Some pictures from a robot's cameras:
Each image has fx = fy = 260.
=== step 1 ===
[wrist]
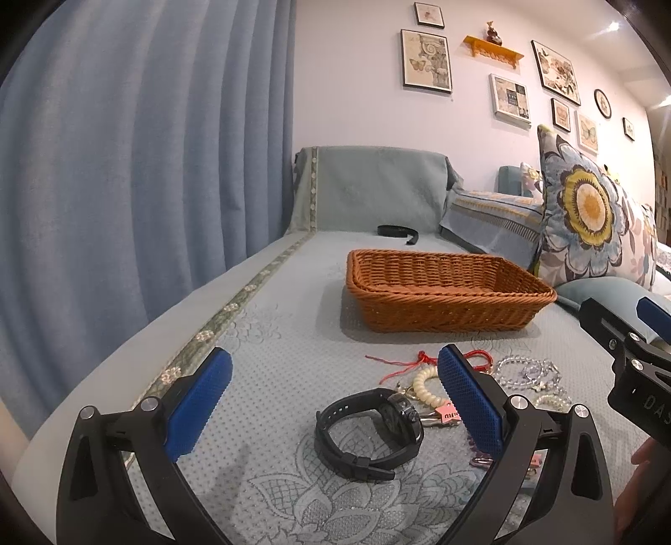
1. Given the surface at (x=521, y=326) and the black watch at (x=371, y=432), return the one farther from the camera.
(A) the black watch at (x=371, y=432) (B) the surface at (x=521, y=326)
B
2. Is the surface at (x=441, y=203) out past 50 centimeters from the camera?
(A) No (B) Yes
B
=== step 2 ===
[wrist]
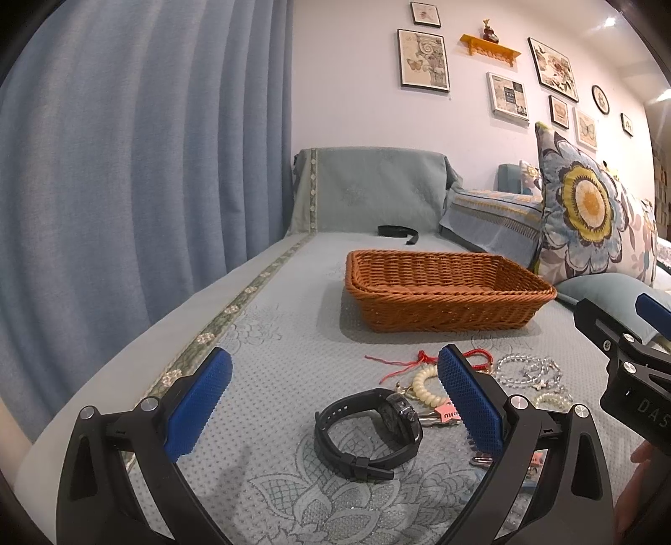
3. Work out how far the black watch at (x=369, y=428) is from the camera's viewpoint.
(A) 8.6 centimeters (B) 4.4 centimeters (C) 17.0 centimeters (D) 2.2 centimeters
C
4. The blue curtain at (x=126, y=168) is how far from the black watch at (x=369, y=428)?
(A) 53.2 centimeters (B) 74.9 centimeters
A
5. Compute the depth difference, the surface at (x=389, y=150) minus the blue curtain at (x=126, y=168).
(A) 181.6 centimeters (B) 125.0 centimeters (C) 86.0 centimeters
C
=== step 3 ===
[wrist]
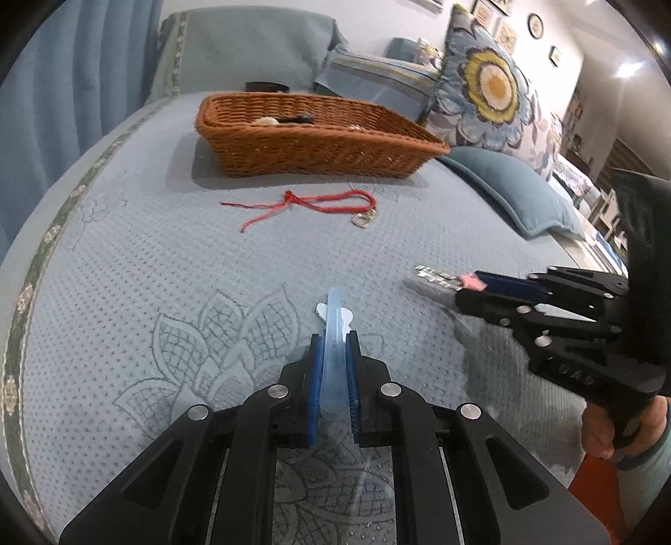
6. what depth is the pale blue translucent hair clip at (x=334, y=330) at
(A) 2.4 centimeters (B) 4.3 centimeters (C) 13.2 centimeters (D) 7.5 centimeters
C
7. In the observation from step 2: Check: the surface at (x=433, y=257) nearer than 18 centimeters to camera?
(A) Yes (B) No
B
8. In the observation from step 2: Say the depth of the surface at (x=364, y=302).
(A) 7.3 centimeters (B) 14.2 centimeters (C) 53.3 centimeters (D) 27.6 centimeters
D
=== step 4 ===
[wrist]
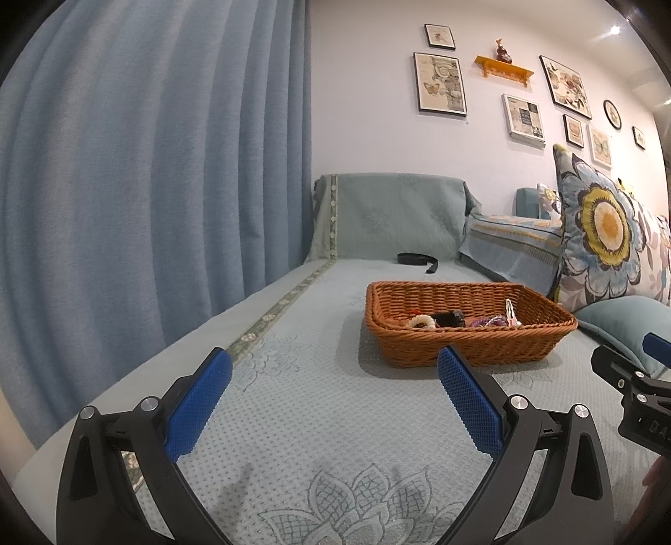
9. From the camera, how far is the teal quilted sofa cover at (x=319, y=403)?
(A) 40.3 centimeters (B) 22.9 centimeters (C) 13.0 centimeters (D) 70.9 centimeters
B
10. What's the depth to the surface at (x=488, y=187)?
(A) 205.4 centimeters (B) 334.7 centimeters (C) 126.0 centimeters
C
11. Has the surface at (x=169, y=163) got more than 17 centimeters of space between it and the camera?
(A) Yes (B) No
A
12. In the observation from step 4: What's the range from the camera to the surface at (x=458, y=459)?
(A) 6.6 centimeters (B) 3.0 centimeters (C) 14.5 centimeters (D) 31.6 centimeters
C
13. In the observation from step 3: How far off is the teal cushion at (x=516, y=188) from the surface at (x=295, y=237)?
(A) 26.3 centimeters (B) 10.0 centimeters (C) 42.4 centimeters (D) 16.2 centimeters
C
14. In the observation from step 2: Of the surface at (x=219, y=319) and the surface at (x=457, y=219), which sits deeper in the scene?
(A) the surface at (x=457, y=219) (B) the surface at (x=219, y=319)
A
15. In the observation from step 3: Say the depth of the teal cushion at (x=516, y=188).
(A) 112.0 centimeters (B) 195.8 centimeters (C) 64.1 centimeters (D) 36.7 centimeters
D
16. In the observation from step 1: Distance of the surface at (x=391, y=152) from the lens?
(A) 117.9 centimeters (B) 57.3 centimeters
A
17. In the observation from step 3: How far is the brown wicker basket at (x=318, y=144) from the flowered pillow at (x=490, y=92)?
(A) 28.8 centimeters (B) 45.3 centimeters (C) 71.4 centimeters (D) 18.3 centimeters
B
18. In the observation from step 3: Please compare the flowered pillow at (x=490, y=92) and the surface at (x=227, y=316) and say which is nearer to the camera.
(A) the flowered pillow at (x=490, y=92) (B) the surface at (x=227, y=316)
B
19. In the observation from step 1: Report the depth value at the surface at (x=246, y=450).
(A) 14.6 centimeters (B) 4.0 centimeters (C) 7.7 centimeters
A
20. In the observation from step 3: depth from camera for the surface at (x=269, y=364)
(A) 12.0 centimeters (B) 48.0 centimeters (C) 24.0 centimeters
A
